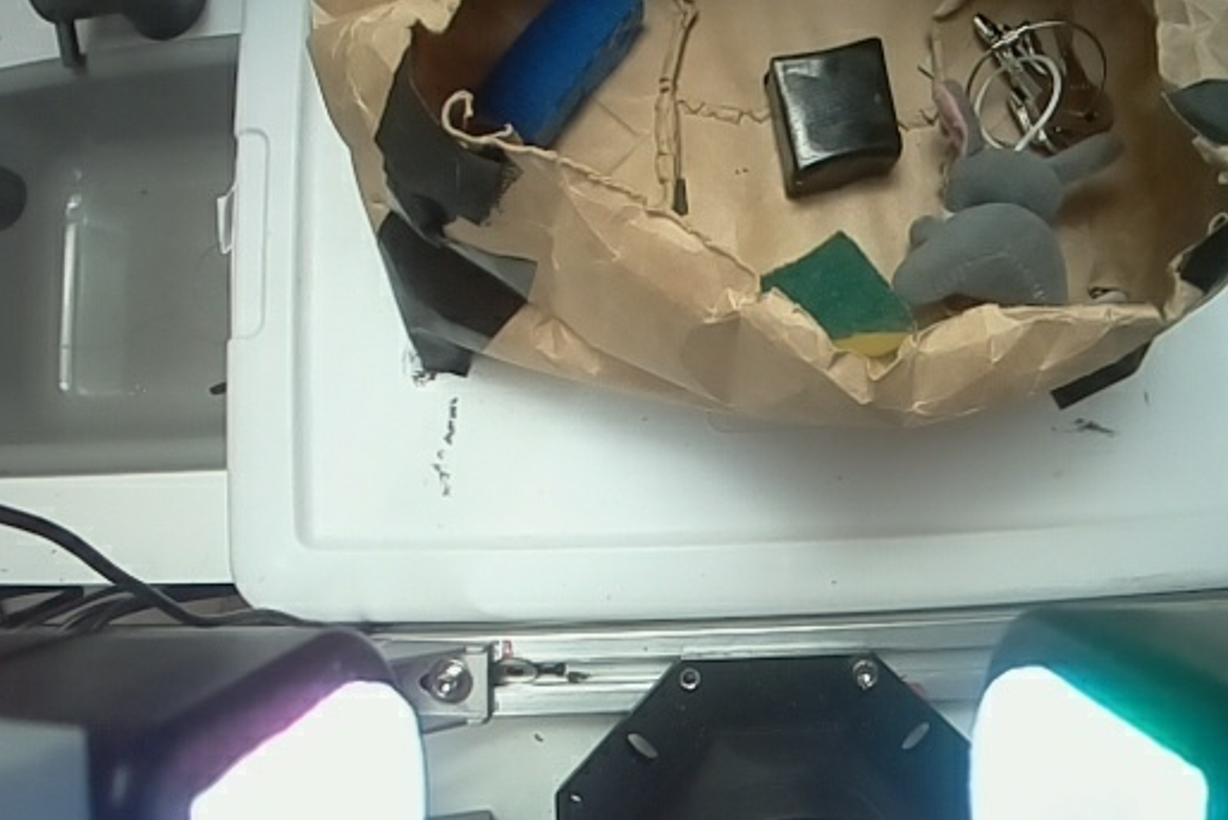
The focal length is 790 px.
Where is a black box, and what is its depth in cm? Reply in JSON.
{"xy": [834, 113], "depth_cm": 28.3}
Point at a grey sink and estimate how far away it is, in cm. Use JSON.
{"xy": [75, 276], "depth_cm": 31.6}
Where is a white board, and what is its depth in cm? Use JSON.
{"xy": [777, 476], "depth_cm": 29.0}
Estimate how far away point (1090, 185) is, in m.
0.291
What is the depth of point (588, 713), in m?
0.284
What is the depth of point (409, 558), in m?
0.291
